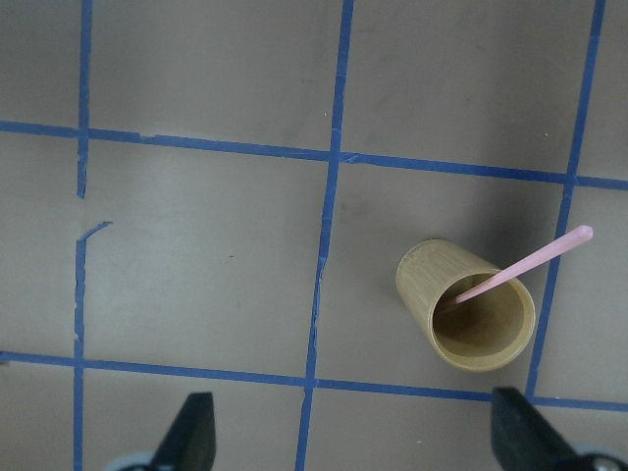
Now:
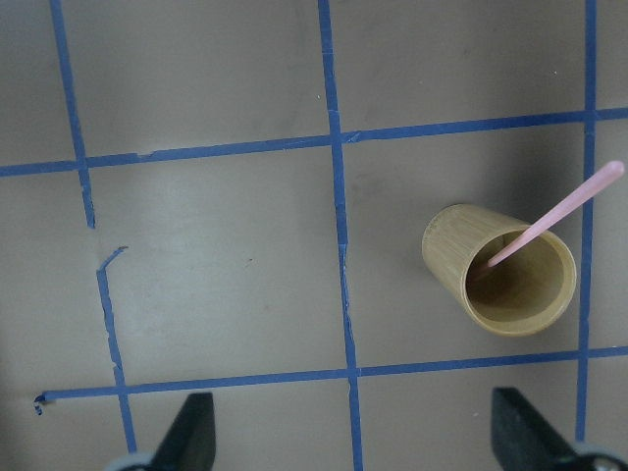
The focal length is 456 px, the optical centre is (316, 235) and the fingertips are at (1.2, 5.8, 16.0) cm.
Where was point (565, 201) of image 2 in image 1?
[535, 254]
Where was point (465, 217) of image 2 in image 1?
[442, 252]
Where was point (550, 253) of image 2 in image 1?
[514, 299]
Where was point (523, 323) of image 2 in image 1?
[479, 360]
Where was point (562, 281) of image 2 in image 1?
[521, 327]
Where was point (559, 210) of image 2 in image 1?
[529, 261]
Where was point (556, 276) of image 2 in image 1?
[516, 321]
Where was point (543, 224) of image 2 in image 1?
[512, 271]
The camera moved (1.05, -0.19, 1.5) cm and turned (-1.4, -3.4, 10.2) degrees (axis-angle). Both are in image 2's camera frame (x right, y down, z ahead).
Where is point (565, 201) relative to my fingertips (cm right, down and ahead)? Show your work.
Same point in image 1: (535, 254)
Lens distortion: small
With the camera's turn undone = (535, 254) rotated by (1.4, 3.4, -10.2) degrees = (568, 201)
Shift in x = 568 − 565 = 3 px, too small to triangulate
Estimated depth ≈ 26.2 cm
Right of the camera = (x − centre x) × depth ÷ focal length = (565 − 316) × 26.2 ÷ 456 = 14.3 cm
Down from the camera = (y − centre y) × depth ÷ focal length = (201 − 235) × 26.2 ÷ 456 = -2.0 cm
From the fingertips = (right, down, depth) − fingertips = (14.3, -2.0, 26.2) − (1.2, 5.8, 16.0) = (13.1, -7.8, 10.2) cm
Would the fingertips close on that exact spot? no
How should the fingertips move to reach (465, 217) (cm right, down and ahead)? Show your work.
Same point in image 1: (442, 252)
Lens distortion: small
With the camera's turn undone = (442, 252) rotated by (1.4, 3.4, -10.2) degrees = (472, 216)
Shift in x = 472 − 465 = 7 px, too small to triangulate
Estimated depth ≈ 38.6 cm
Right of the camera = (x − centre x) × depth ÷ focal length = (465 − 316) × 38.6 ÷ 456 = 12.6 cm
Down from the camera = (y − centre y) × depth ÷ focal length = (217 − 235) × 38.6 ÷ 456 = -1.5 cm
From the fingertips = (right, down, depth) − fingertips = (12.6, -1.5, 38.6) − (1.2, 5.8, 16.0) = (11.4, -7.3, 22.6) cm
Would the fingertips close on that exact spot? no
